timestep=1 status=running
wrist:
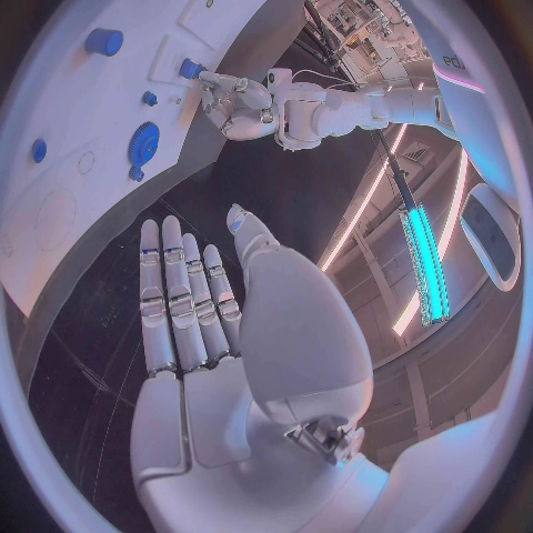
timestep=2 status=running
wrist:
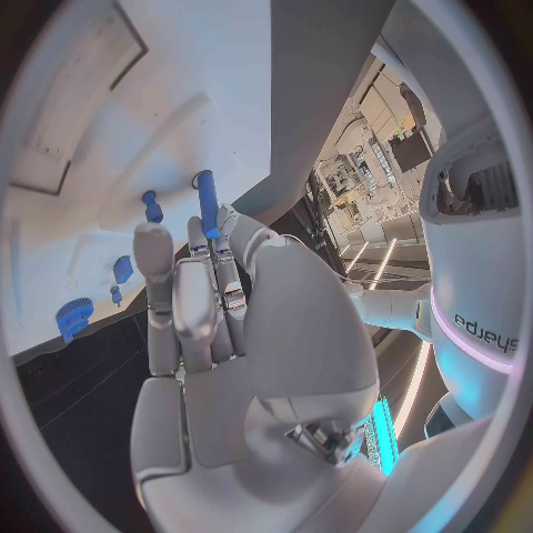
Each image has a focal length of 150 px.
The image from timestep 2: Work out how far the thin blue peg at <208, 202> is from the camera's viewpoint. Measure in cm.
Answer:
12cm.
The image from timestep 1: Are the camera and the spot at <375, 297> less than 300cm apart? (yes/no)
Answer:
Yes.
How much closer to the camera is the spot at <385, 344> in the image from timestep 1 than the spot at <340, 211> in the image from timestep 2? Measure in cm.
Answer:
120cm.
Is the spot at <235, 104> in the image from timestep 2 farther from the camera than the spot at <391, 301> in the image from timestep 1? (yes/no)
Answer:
No.
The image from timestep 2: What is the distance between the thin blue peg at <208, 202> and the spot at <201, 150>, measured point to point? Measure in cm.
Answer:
4cm.
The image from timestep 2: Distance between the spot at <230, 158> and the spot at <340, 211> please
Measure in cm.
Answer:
323cm.
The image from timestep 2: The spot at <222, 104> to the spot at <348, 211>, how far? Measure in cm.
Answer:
328cm.
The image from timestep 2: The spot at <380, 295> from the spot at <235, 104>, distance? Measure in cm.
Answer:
49cm.
